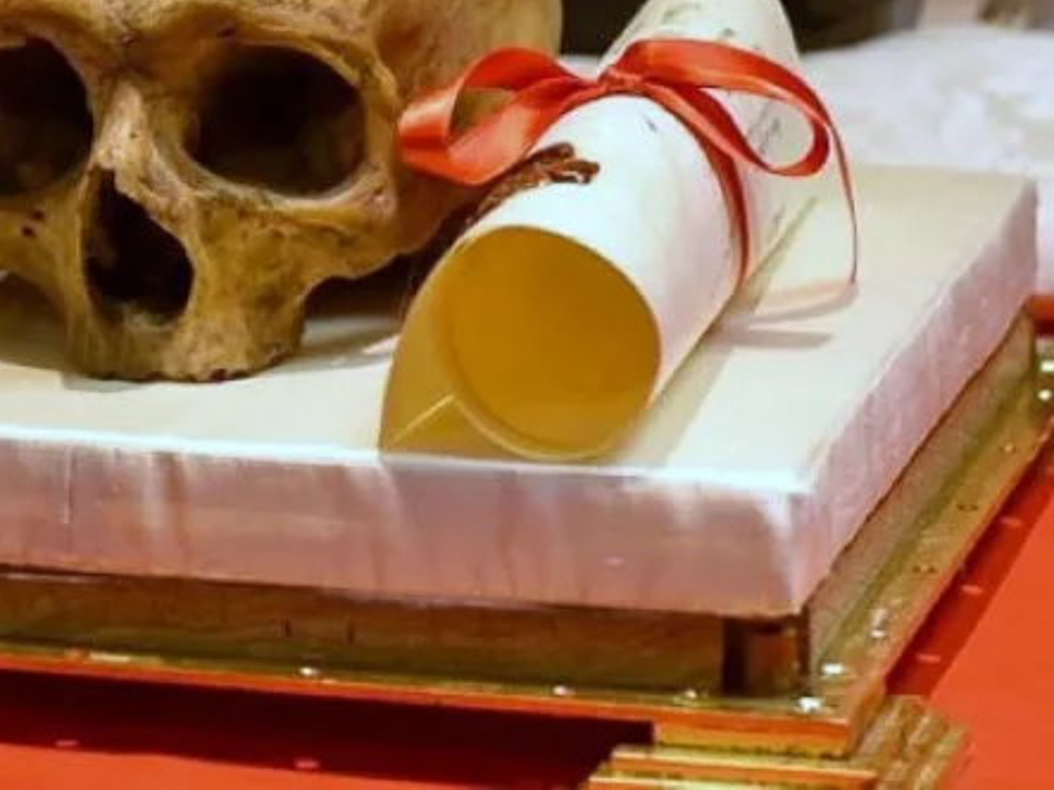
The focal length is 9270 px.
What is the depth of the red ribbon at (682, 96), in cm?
206.3
